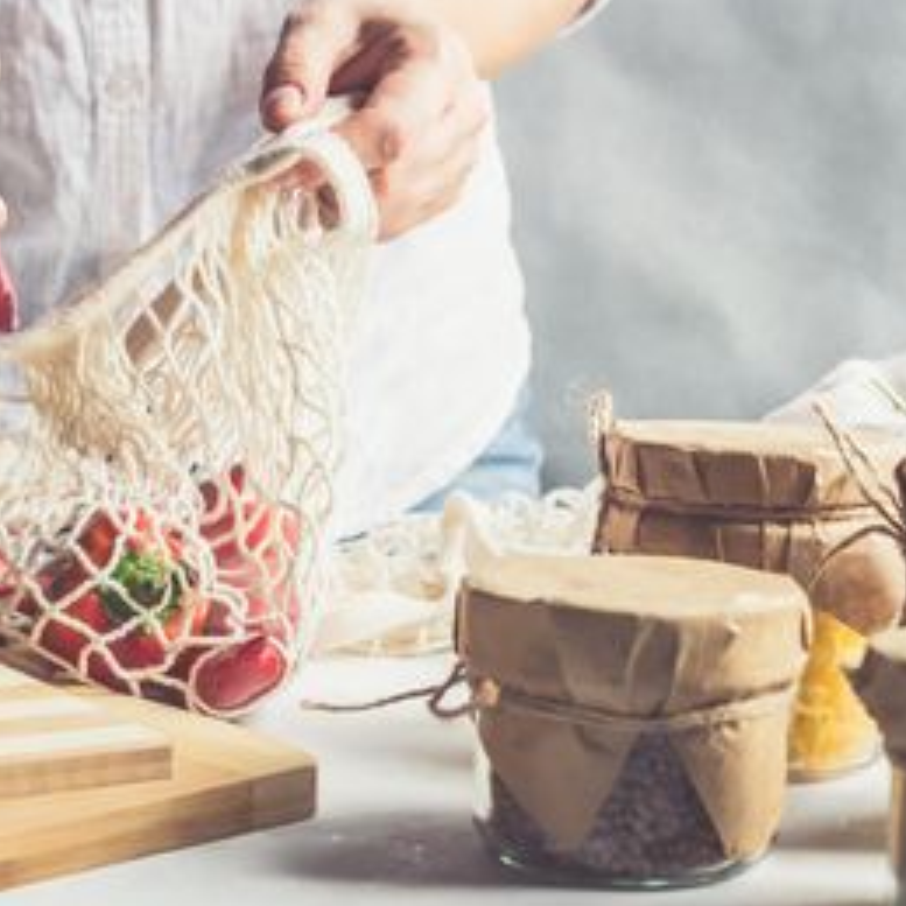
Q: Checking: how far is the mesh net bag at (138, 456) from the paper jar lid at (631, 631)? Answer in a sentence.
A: Measured in 3D, the distance from the mesh net bag at (138, 456) to the paper jar lid at (631, 631) is 33.5 cm.
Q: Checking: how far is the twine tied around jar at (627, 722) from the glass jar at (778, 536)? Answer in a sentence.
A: Measured in 3D, the distance from the twine tied around jar at (627, 722) to the glass jar at (778, 536) is 15.9 cm.
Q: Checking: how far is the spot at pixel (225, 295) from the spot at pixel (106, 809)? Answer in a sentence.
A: Measured in 3D, the distance from the spot at pixel (225, 295) to the spot at pixel (106, 809) is 25.2 cm.
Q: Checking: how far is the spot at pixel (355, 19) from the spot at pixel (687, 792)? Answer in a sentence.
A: Measured in 3D, the distance from the spot at pixel (355, 19) to the spot at pixel (687, 792) is 45.4 cm.
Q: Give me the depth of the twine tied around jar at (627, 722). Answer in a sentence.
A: From the lens, the twine tied around jar at (627, 722) is about 107.8 cm away.
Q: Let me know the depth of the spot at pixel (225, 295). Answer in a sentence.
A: Along the camera's viewing axis, the spot at pixel (225, 295) is 133.8 cm out.
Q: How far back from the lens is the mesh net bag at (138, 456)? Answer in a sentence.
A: The camera is separated from the mesh net bag at (138, 456) by 136.2 cm.
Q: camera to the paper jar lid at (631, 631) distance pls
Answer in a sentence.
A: In camera coordinates, the paper jar lid at (631, 631) has a depth of 107.1 cm.
